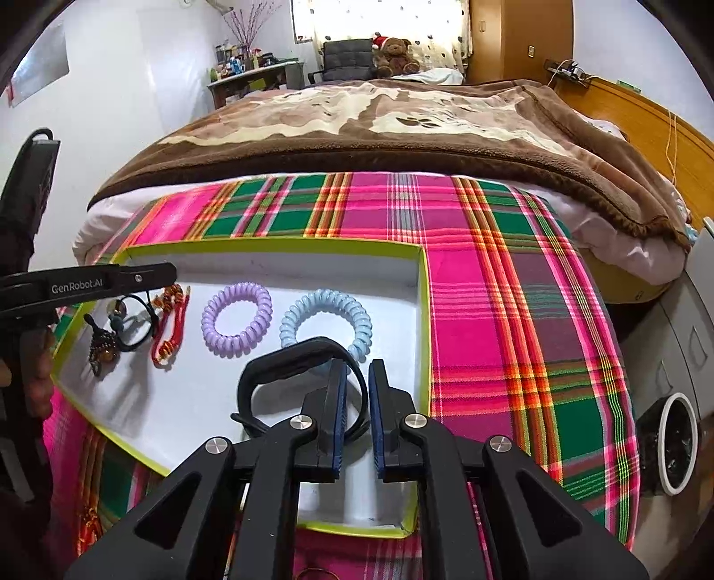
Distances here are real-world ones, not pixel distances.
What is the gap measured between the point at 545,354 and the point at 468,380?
0.058 meters

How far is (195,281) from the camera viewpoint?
19.7 centimetres

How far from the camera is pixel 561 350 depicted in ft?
0.452

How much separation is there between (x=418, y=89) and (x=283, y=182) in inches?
53.63

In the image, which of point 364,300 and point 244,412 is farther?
point 364,300

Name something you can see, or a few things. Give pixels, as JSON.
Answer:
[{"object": "blue coil tie", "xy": [321, 299]}, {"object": "black band", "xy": [308, 346]}, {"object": "black hair tie", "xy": [134, 344]}, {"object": "dark beaded bracelet", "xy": [101, 348]}, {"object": "white-rimmed black bin", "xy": [678, 442]}, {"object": "purple coil tie", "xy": [212, 321]}]

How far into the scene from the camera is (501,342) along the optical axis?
0.486 ft

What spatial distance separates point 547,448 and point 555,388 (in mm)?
37

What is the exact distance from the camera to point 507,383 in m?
0.132

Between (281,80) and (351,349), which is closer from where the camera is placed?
(351,349)

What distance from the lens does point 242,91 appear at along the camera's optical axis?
1742 mm

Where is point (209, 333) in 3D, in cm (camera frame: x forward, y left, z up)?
(15.9, 9.4, -2.1)

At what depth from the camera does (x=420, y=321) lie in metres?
0.155

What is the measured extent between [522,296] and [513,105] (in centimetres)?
136.1

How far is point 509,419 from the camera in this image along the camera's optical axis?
0.390 feet

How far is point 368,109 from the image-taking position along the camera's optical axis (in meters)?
0.804

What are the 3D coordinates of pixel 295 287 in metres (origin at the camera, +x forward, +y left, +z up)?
(0.184, 0.041, 0.008)

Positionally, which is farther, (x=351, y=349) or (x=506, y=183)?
(x=506, y=183)
